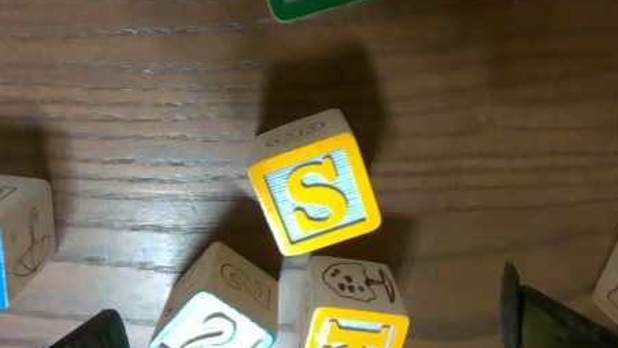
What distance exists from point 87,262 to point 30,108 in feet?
0.19

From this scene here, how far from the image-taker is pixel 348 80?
14.1cm

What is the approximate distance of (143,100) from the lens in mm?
139

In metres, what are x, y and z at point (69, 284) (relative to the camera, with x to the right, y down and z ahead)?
(-0.088, 0.040, 0.161)

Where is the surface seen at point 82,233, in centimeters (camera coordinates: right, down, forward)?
(-7.9, 2.1, 15.4)

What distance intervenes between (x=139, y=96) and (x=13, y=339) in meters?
0.11

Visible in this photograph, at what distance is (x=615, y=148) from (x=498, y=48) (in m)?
0.06

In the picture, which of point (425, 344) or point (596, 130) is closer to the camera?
point (596, 130)

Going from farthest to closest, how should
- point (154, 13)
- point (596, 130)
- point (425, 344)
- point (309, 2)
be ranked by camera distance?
1. point (425, 344)
2. point (596, 130)
3. point (154, 13)
4. point (309, 2)

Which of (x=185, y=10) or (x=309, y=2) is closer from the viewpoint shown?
(x=309, y=2)

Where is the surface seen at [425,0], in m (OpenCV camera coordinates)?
(0.035, -0.052, 0.134)

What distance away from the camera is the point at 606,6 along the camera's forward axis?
137 millimetres

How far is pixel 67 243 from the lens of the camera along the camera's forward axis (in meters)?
0.15

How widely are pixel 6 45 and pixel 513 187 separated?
171mm

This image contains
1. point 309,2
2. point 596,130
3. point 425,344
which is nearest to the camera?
point 309,2

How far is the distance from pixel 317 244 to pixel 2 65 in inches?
4.33

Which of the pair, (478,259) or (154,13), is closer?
(154,13)

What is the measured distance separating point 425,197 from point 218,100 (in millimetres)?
78

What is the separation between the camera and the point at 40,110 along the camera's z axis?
0.454ft

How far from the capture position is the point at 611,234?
166mm

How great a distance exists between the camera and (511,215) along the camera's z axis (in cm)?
16.1

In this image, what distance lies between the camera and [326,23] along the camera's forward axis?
0.441 ft

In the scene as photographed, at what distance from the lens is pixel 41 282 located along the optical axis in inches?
6.30
